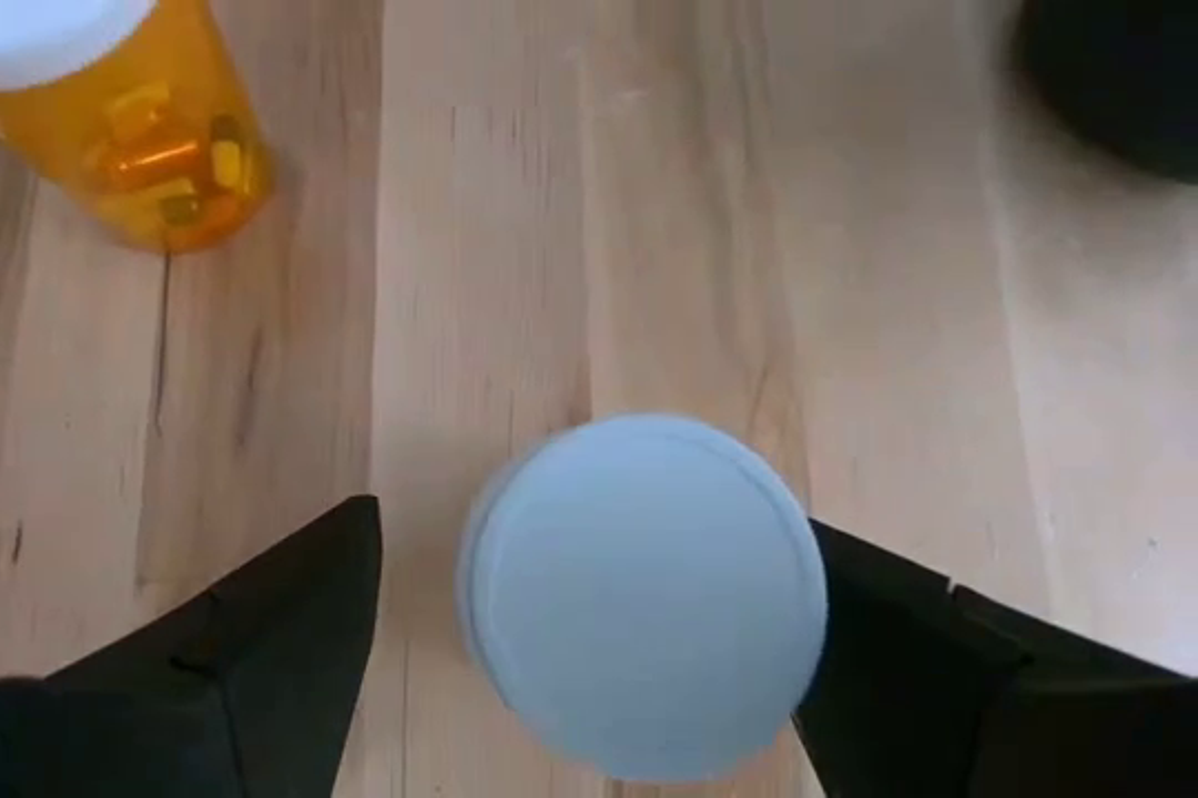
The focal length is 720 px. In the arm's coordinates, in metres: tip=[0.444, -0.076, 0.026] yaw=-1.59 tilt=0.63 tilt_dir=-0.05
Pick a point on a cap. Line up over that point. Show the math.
Cap: pixel (644, 597)
Going straight down, the gripper lands at: (571, 521)
Offset right in the image ≈ 0.002 m
Offset up in the image ≈ -0.011 m
Image right, in the arm's axes = (cos(yaw), sin(yaw)) = (cos(-1.59), sin(-1.59)) = (-0.019, -1.000)
Image up, in the arm's axes = (-sin(yaw), cos(yaw)) = (1.000, -0.019)
Move = offset right × image right + offset up × image up = 0.002 × (-0.019, -1.000) + (-0.011) × (1.000, -0.019) = (-0.011, -0.002) m
New position = tip + move = (0.444, -0.076) + (-0.011, -0.002) = (0.433, -0.078) m
Length of the move = √((-0.011)² + (-0.002)²) = 0.011 m
Lined up already (within 0.02 m)? 0.011 < 0.02, so yes
